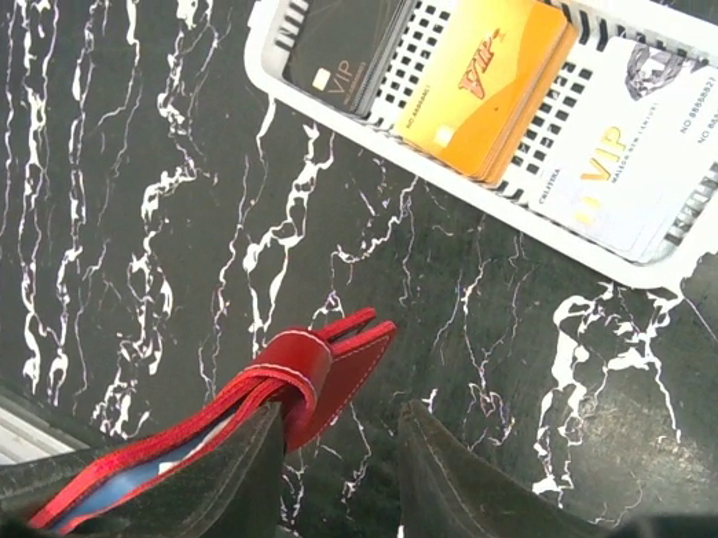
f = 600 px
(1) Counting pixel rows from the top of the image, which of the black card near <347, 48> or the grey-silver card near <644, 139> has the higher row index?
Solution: the grey-silver card
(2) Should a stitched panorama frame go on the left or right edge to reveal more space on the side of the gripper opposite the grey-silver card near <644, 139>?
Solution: left
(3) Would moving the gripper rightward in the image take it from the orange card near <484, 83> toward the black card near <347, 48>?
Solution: no
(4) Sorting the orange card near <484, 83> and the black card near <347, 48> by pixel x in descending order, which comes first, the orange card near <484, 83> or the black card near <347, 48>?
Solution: the orange card
